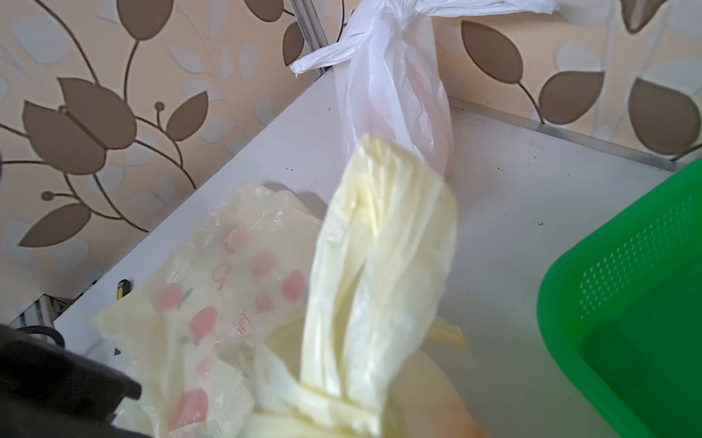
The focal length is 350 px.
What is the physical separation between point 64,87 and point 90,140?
0.285ft

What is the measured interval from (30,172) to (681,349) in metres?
0.884

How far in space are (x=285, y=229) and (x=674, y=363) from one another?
462mm

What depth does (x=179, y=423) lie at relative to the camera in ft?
1.399

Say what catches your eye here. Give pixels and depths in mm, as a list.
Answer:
- knotted white bag (396, 86): 387 mm

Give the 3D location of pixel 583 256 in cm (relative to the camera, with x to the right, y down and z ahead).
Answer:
(19.8, 2.9, 30.0)

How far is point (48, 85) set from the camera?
53.8cm

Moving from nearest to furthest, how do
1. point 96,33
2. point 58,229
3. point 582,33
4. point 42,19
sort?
point 582,33 < point 42,19 < point 96,33 < point 58,229

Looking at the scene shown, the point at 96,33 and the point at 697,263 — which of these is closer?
the point at 697,263

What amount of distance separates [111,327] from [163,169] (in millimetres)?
302

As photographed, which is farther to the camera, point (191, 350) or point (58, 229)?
point (58, 229)

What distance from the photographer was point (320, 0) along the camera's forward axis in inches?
27.89

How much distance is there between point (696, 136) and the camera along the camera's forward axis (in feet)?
1.326

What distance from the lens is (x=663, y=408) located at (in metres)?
0.300

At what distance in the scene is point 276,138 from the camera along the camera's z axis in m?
0.714

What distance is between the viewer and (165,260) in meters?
0.595

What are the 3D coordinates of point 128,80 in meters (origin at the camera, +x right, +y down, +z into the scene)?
(-0.392, -0.229, 0.605)

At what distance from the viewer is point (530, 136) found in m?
0.511
